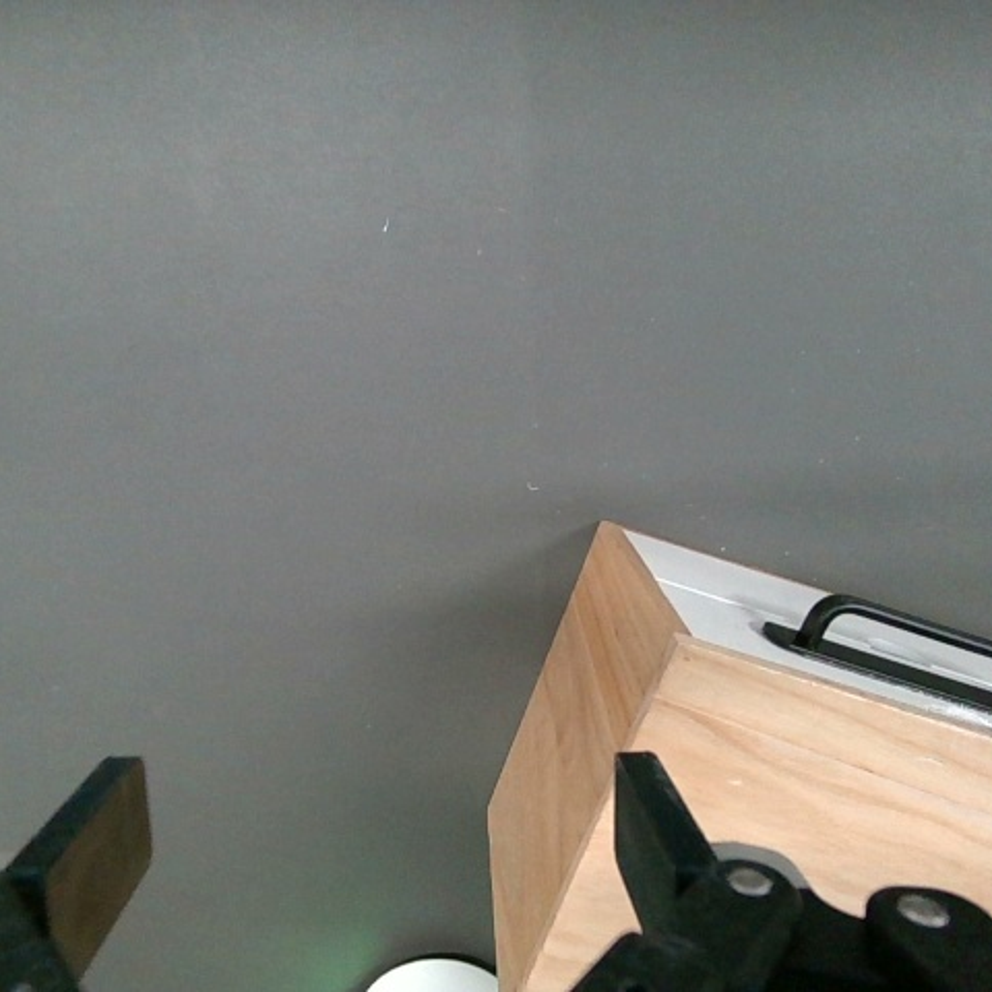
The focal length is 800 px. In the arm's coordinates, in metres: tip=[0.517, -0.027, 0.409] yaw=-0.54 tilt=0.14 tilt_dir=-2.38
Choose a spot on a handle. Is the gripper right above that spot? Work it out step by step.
Handle: pixel (945, 643)
Where the gripper would land: (442, 459)
Error right in the image ≈ 0.297 m
Error up in the image ≈ -0.091 m
Image right, in the arm's axes = (cos(yaw), sin(yaw)) = (cos(-0.54), sin(-0.54)) = (0.858, -0.514)
Image up, in the arm's axes = (-sin(yaw), cos(yaw)) = (0.514, 0.858)
Move = error right × image right + error up × image up = 0.297 × (0.858, -0.514) + (-0.091) × (0.514, 0.858) = (0.208, -0.231) m
Target = tip + move = (0.517, -0.027) + (0.208, -0.231) = (0.725, -0.258) m
Distance to move = √(0.208² + (-0.231)²) = 0.311 m
Lined up (within 0.02 m)? 0.311 ≥ 0.02, so no
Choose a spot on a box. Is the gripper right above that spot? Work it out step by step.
Box: pixel (596, 763)
Where the gripper would land: (442, 459)
Error right in the image ≈ 0.086 m
Error up in the image ≈ -0.137 m
Image right, in the arm's axes = (cos(yaw), sin(yaw)) = (cos(-0.54), sin(-0.54)) = (0.858, -0.514)
Image up, in the arm's axes = (-sin(yaw), cos(yaw)) = (0.514, 0.858)
Move = error right × image right + error up × image up = 0.086 × (0.858, -0.514) + (-0.137) × (0.514, 0.858) = (0.003, -0.162) m
Target = tip + move = (0.517, -0.027) + (0.003, -0.162) = (0.520, -0.189) m
Distance to move = √(0.003² + (-0.162)²) = 0.162 m
Lined up (within 0.02 m)? 0.162 ≥ 0.02, so no
